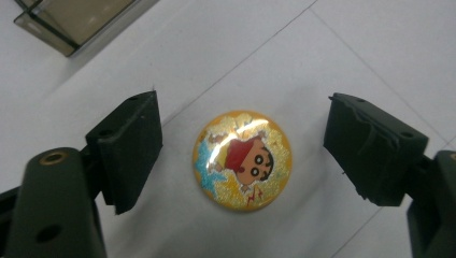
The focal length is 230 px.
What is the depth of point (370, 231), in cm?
10.2
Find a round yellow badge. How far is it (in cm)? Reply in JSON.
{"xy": [243, 159], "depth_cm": 10.2}
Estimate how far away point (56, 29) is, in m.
0.100
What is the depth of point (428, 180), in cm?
6.2
